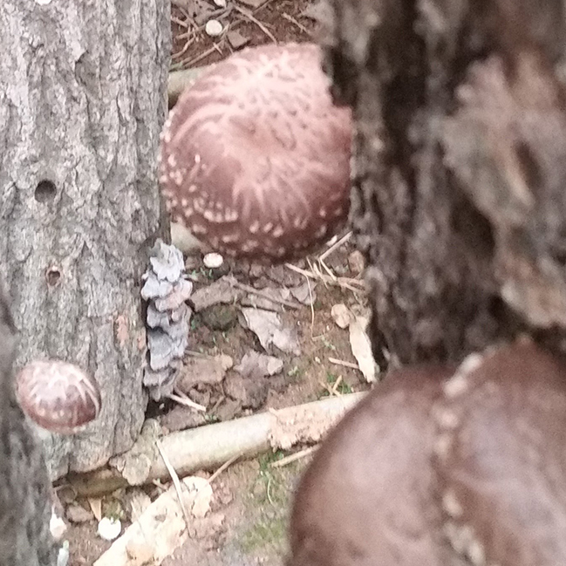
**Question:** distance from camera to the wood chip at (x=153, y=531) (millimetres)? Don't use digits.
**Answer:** Eight hundred sixty-four millimetres.

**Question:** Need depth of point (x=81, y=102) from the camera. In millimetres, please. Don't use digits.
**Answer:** Eight hundred sixty-eight millimetres.

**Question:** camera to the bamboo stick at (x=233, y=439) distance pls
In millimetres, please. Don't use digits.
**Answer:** Eight hundred ninety-three millimetres.

